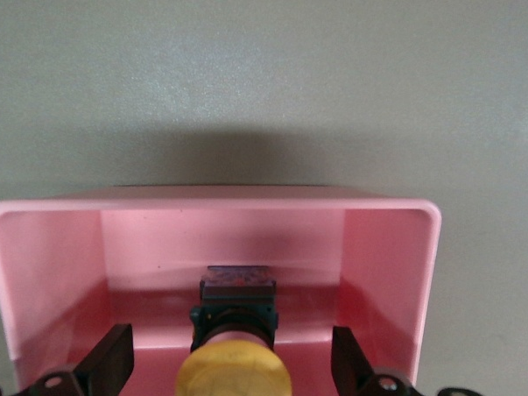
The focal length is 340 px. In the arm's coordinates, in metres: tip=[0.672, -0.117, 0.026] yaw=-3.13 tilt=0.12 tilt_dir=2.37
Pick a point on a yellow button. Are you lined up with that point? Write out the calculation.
Yellow button: at (231, 380)
Spot straight below the gripper: (233, 305)
Offset right in the picture ≈ -0.003 m
Offset up in the picture ≈ 0.017 m (measured parallel to the ground, though from here the point appears below the landing spot)
Picture right, in the arm's axes = (cos(yaw), sin(yaw)) = (cos(-3.13), sin(-3.13)) = (-1.000, -0.012)
Picture up, in the arm's axes = (-sin(yaw), cos(yaw)) = (0.012, -1.000)
Move = offset right × picture right + offset up × picture up = -0.003 × (-1.000, -0.012) + 0.017 × (0.012, -1.000) = (0.003, -0.017) m
Goal = tip + move = (0.672, -0.117) + (0.003, -0.017) = (0.675, -0.134) m
Distance to move = √(0.003² + (-0.017)²) = 0.017 m
Lined up (within 0.02 m)? 0.017 < 0.02, so yes
